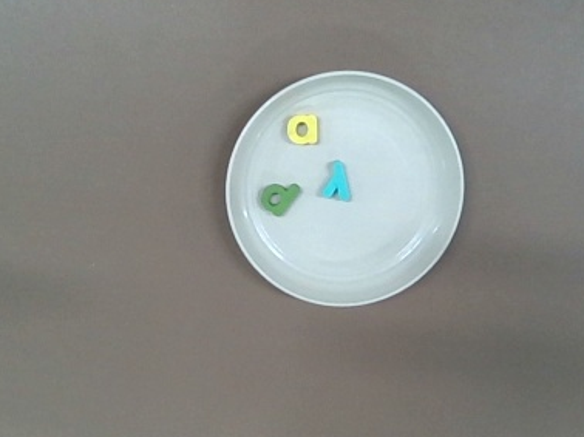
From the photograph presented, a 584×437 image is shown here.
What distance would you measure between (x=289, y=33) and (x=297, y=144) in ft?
0.295

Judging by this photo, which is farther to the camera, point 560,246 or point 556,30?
point 560,246

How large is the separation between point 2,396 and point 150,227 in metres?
0.230

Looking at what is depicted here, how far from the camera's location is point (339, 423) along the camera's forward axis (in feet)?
1.877

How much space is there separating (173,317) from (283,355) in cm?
10.9

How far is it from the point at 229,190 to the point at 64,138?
0.495 feet

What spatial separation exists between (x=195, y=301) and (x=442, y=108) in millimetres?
276

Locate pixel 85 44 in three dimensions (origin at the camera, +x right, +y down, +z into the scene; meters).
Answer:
(-0.170, -0.143, 0.497)

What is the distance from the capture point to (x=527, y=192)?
0.524 metres

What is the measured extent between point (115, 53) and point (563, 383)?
0.504m

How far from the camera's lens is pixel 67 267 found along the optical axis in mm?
539

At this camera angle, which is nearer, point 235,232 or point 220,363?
point 235,232

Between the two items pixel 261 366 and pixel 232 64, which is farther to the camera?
pixel 261 366

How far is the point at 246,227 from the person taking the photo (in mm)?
515

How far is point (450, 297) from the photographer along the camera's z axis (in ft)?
1.785

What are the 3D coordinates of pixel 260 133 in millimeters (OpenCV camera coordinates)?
(-26, -70, 500)

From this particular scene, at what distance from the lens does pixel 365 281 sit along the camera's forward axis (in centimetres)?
53.0

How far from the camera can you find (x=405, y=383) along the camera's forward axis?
0.563 metres

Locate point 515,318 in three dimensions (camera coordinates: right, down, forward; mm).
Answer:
(206, 93, 549)

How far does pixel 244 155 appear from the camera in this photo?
50.0cm

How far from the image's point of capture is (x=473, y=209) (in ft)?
1.730

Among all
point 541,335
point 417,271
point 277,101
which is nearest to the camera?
point 277,101

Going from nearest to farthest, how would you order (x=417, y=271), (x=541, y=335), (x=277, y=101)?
(x=277, y=101), (x=417, y=271), (x=541, y=335)
